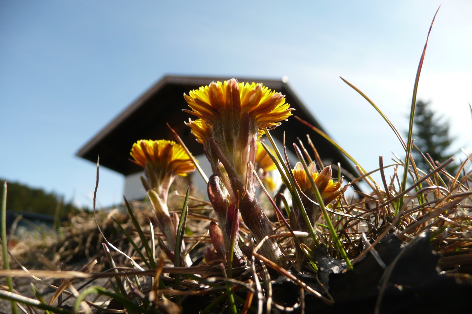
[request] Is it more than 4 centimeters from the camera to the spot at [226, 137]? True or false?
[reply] True.
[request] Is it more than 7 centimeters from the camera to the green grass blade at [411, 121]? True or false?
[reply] True.
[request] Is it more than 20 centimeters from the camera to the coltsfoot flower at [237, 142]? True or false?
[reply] False.
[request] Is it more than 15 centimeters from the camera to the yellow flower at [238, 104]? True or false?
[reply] False.
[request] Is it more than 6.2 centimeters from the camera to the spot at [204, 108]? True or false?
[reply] True.
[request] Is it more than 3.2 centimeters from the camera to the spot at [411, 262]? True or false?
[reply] True.
